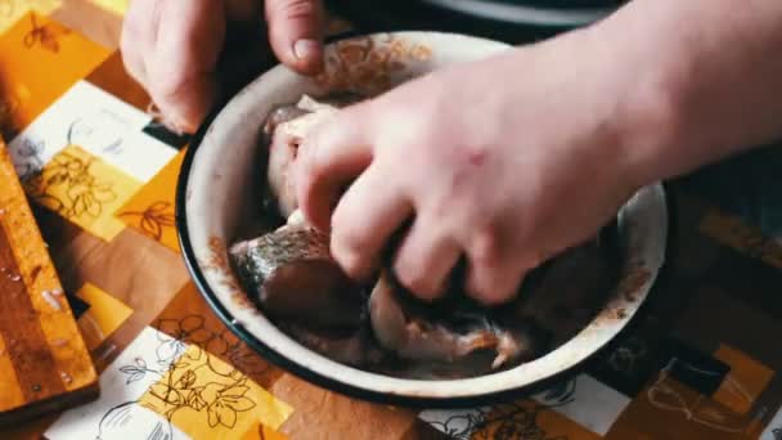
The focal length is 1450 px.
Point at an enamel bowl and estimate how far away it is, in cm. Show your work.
Location: (238, 198)
Edges: (188, 152), (628, 322)
Apparent span = sqrt((628 - 188)^2 + (322 - 152)^2) = 472 px
Physical span: about 24.0 cm
Depth = focal length * physical span / apparent span = 1450 * 24.0 / 472 = 73.7 cm
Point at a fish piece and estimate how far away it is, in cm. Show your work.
Location: (443, 331)
Edges: (369, 314), (538, 351)
Apparent span = sqrt((538 - 369)^2 + (351 - 314)^2) = 173 px
Physical span: about 8.5 cm
Depth = focal length * physical span / apparent span = 1450 * 8.5 / 173 = 71.2 cm
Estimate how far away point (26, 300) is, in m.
0.752
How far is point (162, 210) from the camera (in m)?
0.816
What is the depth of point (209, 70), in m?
0.811
